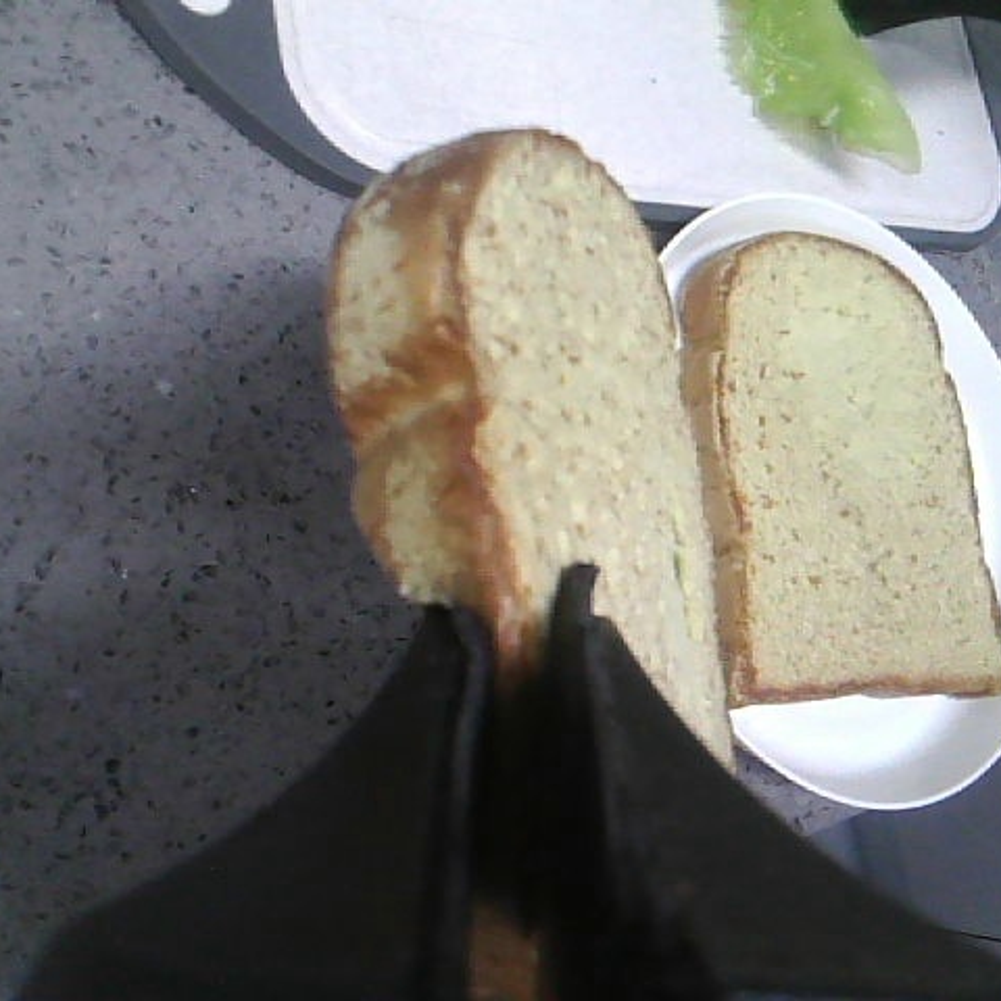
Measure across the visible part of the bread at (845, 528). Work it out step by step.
Actual size ≈ 13.8 cm
Endpoints: (801, 235), (871, 692)
Size in pixels = √((871 - 801)² + (692 - 235)²) = 462 px
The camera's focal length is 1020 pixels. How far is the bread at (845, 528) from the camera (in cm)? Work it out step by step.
Distance = focal length · actual size / size in pixels = 1020 · 13.8 / 462 = 30.5 cm
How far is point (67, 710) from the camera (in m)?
0.198
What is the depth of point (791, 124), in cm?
36.1
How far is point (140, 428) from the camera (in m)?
0.219
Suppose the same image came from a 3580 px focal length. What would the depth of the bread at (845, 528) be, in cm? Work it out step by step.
Distance = focal length · actual size / size in pixels = 3580 · 13.8 / 462 = 106.9 cm
